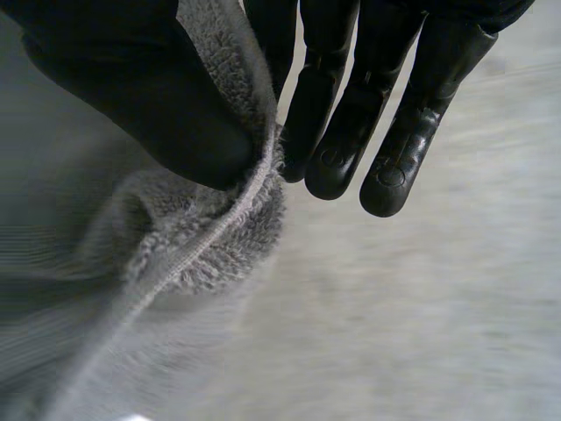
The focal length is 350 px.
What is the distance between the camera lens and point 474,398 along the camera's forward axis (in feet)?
1.854

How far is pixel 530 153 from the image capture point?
65.5cm

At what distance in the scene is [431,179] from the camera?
2.059ft

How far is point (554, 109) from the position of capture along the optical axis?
68.0cm

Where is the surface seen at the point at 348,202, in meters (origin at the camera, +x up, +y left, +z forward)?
(0.009, -0.123, 0.601)

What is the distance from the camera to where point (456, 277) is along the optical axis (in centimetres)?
60.0

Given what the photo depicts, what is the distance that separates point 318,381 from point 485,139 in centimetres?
53.0

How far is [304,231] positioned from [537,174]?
18.31 inches

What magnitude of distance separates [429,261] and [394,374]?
19.8cm

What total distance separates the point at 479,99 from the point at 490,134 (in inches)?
2.89

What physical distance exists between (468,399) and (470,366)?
0.052 meters

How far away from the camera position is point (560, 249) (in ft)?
2.054

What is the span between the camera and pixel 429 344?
0.572 m

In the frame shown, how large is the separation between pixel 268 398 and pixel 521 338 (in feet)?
1.460

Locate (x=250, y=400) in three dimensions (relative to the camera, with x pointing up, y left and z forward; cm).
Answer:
(-29.3, 4.1, 52.1)

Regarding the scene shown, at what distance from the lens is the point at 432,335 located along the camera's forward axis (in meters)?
0.575

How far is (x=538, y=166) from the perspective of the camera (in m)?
0.652

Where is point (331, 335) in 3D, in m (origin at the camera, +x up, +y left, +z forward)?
(-0.206, -0.088, 0.555)
